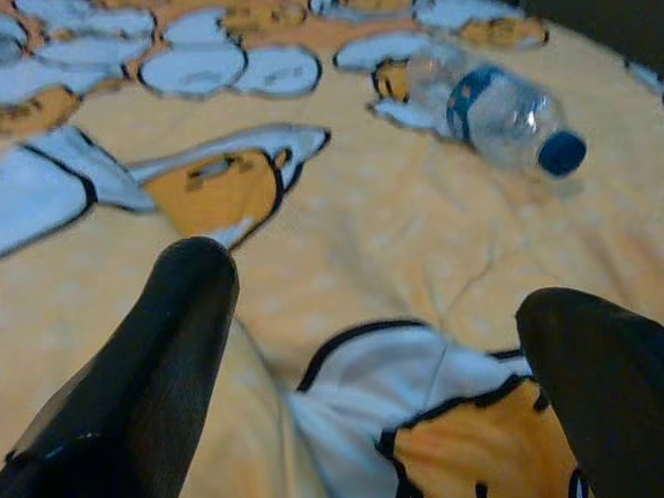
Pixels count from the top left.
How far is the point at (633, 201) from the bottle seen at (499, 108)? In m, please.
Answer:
Around 0.118 metres.
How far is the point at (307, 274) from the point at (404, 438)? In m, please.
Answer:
Around 0.103 metres.
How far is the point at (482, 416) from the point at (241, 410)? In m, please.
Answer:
Around 0.111 metres.
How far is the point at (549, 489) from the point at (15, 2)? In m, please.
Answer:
Around 0.852 metres.
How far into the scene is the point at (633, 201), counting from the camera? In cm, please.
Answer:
I'd say 33.7 centimetres.
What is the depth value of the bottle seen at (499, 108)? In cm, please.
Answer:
Around 35.4 centimetres.
